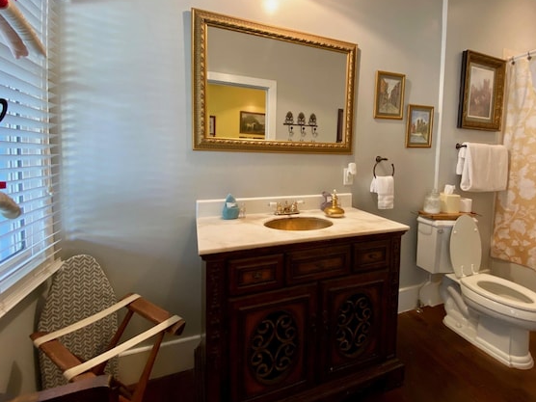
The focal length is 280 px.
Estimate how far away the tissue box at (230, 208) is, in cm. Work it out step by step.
Edges: (231, 194), (228, 219)
Physical size ~ 14.4 cm
Apparent size = sqrt((231 - 228)**2 + (219 - 194)**2) = 25 px
Depth = focal length * physical size / apparent size = 280 * 14.4 / 25 = 161.3 cm
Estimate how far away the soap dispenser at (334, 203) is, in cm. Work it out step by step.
Edges: (335, 189), (335, 218)
Physical size ~ 17.8 cm
Apparent size = 218 - 189 = 29 px
Depth = focal length * physical size / apparent size = 280 * 17.8 / 29 = 171.9 cm
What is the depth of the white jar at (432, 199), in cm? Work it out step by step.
Edges: (433, 188), (433, 214)
Physical size ~ 20.3 cm
Apparent size = 214 - 188 = 26 px
Depth = focal length * physical size / apparent size = 280 * 20.3 / 26 = 218.6 cm
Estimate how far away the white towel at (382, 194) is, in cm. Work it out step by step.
Edges: (382, 176), (382, 209)
Physical size ~ 23.4 cm
Apparent size = 209 - 176 = 33 px
Depth = focal length * physical size / apparent size = 280 * 23.4 / 33 = 198.5 cm
